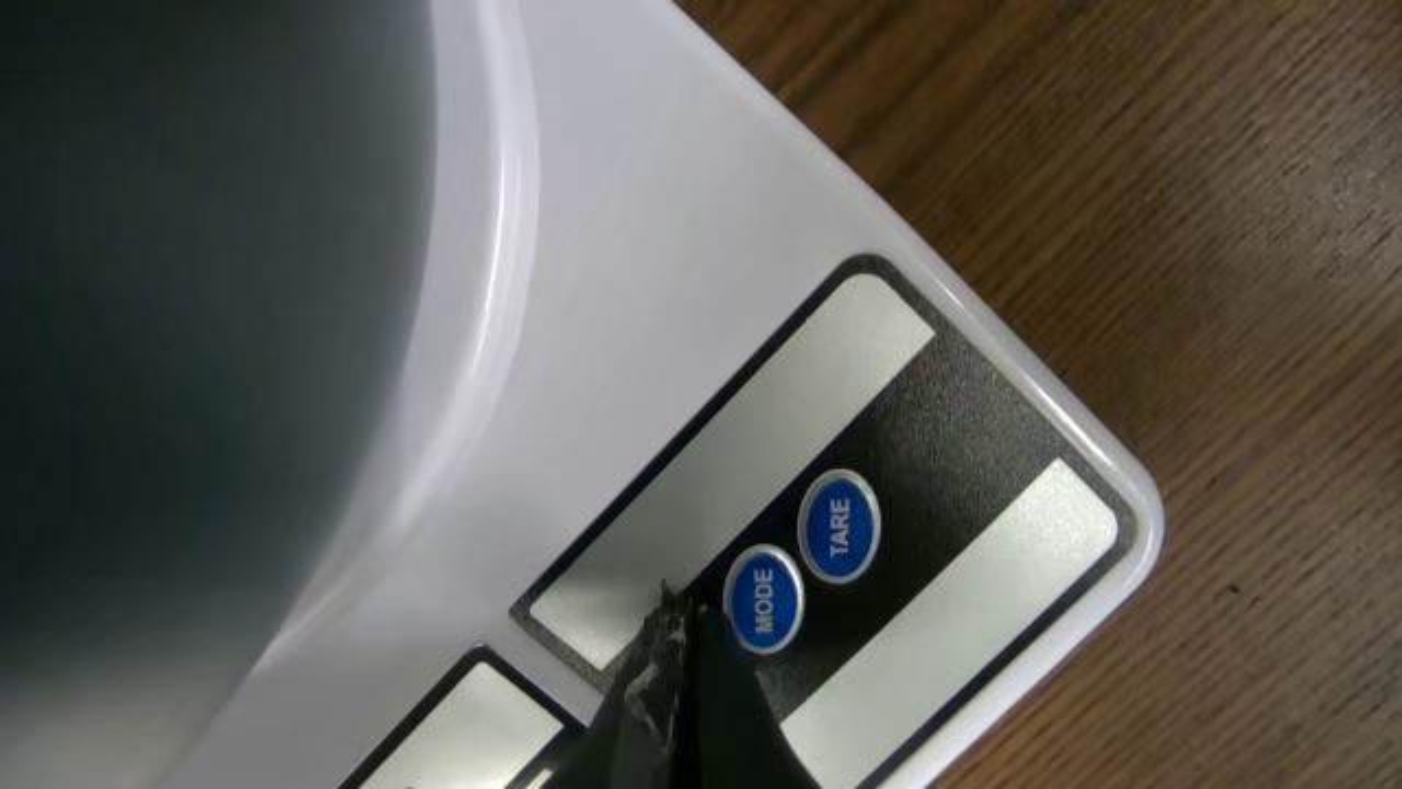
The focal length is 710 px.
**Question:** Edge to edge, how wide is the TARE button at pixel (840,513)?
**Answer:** 0.01 metres

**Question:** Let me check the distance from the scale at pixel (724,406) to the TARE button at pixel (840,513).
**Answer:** 0.02 metres

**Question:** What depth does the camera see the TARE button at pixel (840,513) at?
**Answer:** 0.09 metres

